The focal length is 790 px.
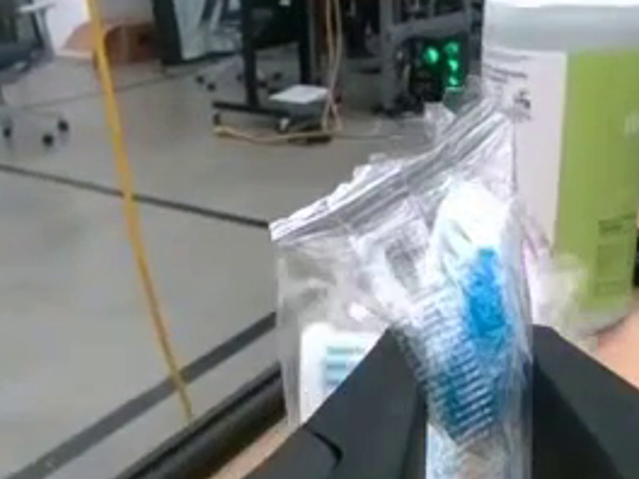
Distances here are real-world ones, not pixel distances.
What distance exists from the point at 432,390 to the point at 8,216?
3553 mm

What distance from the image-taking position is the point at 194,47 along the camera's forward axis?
6018 mm

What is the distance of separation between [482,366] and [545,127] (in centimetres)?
37.7

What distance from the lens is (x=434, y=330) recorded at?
0.291 feet

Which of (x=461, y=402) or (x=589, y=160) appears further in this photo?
(x=589, y=160)

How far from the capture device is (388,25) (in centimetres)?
472.8

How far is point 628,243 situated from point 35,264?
8.776ft

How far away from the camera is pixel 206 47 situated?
19.782ft

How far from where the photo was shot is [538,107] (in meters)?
0.440

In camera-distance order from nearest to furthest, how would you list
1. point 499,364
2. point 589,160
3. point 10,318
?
point 499,364 → point 589,160 → point 10,318

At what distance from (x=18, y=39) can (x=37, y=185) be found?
125.4cm

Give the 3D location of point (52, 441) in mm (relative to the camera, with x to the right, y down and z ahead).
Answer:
(-608, 463, 1870)

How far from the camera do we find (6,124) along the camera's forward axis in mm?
4506

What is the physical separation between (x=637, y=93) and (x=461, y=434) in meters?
0.399

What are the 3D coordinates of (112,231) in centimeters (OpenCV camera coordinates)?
(-80.8, -3.6, 318.4)

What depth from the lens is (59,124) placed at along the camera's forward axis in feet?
15.218

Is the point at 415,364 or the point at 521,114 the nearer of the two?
the point at 415,364

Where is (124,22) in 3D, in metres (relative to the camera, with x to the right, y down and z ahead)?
(-1.473, -1.663, 6.097)

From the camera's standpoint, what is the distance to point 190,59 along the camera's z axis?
604.0cm

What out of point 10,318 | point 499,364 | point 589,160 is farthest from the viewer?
point 10,318

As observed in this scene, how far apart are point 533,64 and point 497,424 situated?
379 millimetres

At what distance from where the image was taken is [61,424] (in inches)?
76.04
